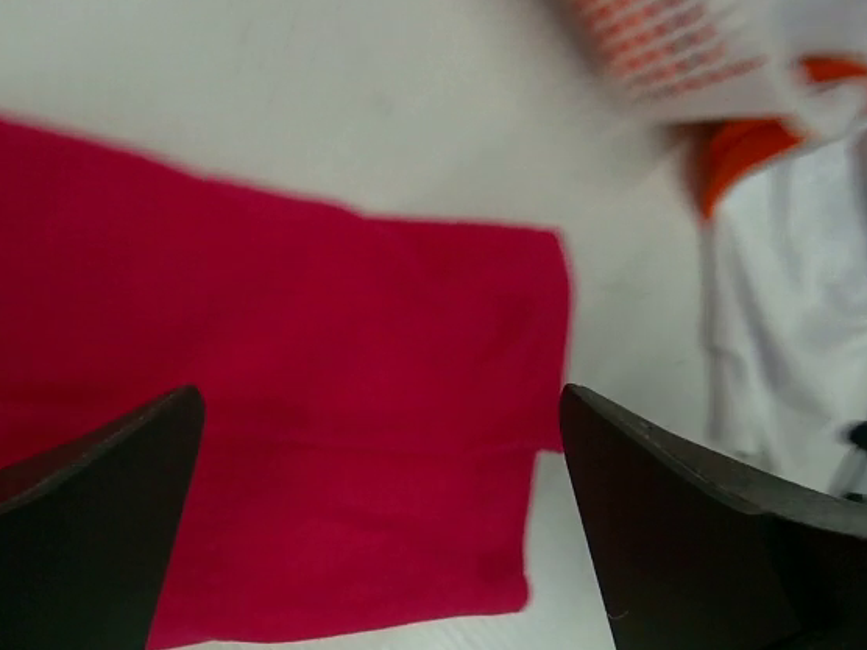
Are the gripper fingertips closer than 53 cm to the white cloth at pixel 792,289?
yes

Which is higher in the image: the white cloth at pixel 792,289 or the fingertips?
the white cloth at pixel 792,289

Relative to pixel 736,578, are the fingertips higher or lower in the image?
higher

